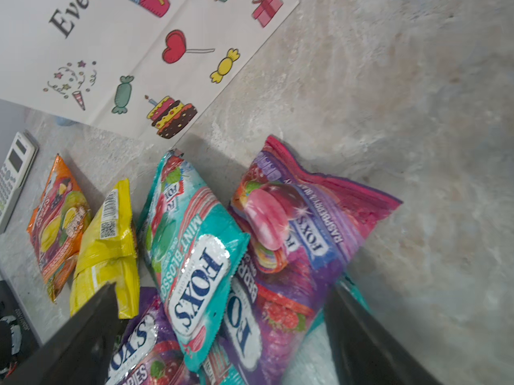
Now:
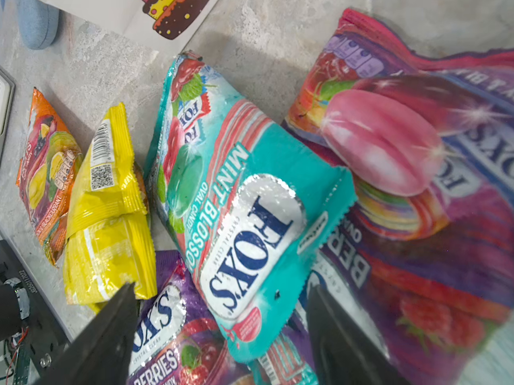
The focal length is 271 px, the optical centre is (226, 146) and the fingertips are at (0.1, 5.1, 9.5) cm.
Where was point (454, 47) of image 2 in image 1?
[322, 166]
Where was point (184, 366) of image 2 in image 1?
[152, 376]
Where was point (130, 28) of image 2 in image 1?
[142, 135]
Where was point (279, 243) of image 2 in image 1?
[216, 277]
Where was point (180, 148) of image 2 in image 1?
[163, 213]
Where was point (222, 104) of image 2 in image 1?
[191, 189]
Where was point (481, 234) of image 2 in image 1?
[297, 270]
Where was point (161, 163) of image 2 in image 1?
[150, 222]
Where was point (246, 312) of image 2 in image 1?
[197, 330]
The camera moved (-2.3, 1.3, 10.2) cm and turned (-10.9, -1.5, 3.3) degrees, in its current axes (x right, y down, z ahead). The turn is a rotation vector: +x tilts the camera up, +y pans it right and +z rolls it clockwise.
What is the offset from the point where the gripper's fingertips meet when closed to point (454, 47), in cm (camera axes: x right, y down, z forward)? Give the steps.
Same point in image 1: (322, 166)
Lens distortion: small
Without the rotation = (322, 166) rotated by (10.9, 1.5, -3.3) degrees = (330, 108)
Disparity in x = 330 - 454 = -124 px
Pixels from centre = 330 - 226 = 104 px
Depth = (focal length * move right - pixels from centre * move ahead) / disparity = (271 * (-2.3) - 104 * 10.2) / (-124) = (-623.3 - 1060.8) / (-124) = -1684.1 / (-124) = 13.6 cm
Right of the camera ≈ 11.5 cm
Down from the camera ≈ -4.6 cm
Offset = (right, down, depth) - fingertips = (11.5, -4.6, 13.6) - (0.1, 5.1, 9.5) = (11.4, -9.7, 4.1) cm
Between the fingers? no
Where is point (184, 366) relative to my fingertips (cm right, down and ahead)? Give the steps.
Same point in image 1: (152, 376)
Lens distortion: small
Without the rotation = (152, 376) rotated by (10.9, 1.5, -3.3) degrees = (179, 301)
Disparity in y = 301 - 366 = -65 px
Pixels from centre = 301 - 146 = 155 px
Depth = (focal length * move down - pixels from centre * move ahead) / disparity = (271 * 1.3 - 155 * 10.2) / (-65) = (352.3 - 1581) / (-65) = -1228.7 / (-65) = 18.9 cm
Right of the camera ≈ -2.9 cm
Down from the camera ≈ 14.4 cm
Offset = (right, down, depth) - fingertips = (-2.9, 14.4, 18.9) - (0.1, 5.1, 9.5) = (-3.0, 9.3, 9.4) cm
Between the fingers? no
